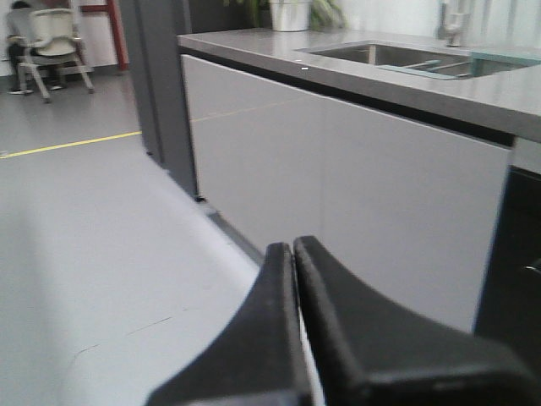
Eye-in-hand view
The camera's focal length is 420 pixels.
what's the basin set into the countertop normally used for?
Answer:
washing hands or dishes
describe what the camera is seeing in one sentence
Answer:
A long counter with a grey top, white side panel and a sink stands on a pale glossy floor, with a chair in the background and dark gripper fingers at the bottom.
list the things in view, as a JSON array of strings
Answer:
["counter", "sink", "faucet", "potted plant", "chair", "yellow floor line", "gripper fingers"]
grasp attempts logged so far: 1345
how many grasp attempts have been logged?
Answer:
1345 grasp attempts have been logged so far.
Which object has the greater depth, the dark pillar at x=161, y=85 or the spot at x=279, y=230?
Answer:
The dark pillar at x=161, y=85.
